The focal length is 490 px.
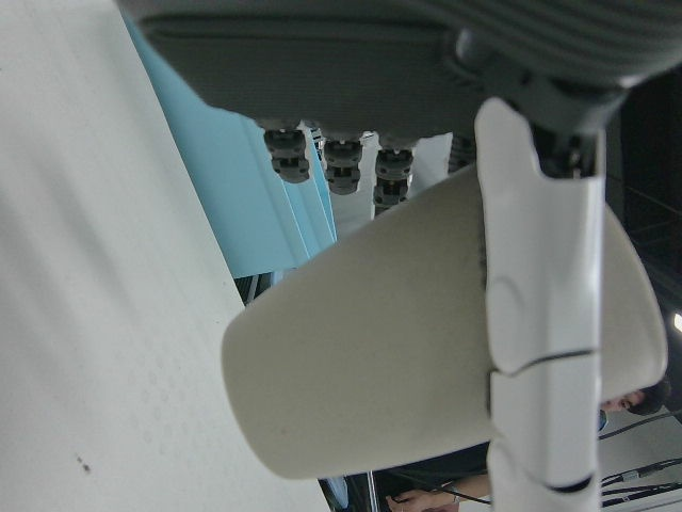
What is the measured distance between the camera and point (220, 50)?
77 mm

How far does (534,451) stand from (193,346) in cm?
35.1

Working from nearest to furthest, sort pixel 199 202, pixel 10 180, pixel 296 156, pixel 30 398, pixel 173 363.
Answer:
pixel 296 156 < pixel 30 398 < pixel 10 180 < pixel 173 363 < pixel 199 202

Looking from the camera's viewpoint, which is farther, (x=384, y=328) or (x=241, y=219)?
(x=241, y=219)

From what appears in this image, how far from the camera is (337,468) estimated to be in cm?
11.8

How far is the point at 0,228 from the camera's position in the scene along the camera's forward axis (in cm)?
22.6

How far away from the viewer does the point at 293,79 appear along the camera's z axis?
0.082m

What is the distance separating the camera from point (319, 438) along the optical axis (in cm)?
11.3

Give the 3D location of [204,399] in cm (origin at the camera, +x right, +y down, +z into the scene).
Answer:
(-10.9, 11.4, 38.6)

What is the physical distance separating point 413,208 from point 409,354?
0.107ft

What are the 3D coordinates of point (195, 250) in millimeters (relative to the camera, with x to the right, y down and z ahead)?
(-136, -4, 455)

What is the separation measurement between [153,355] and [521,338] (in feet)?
0.981

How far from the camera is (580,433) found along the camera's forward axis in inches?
3.18

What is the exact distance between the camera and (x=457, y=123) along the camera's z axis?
0.289 feet

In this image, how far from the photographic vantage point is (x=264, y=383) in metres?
0.115

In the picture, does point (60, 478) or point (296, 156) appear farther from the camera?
point (60, 478)

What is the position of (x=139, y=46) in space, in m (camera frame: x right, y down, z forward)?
(-0.187, -0.191, 0.452)

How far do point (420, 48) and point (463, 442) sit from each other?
8.2 centimetres

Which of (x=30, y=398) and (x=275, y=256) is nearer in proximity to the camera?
(x=30, y=398)

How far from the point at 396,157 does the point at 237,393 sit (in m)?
0.100

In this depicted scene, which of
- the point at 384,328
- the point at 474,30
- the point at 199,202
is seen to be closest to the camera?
the point at 474,30

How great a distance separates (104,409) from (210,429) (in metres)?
0.134

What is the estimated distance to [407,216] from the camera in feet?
0.364
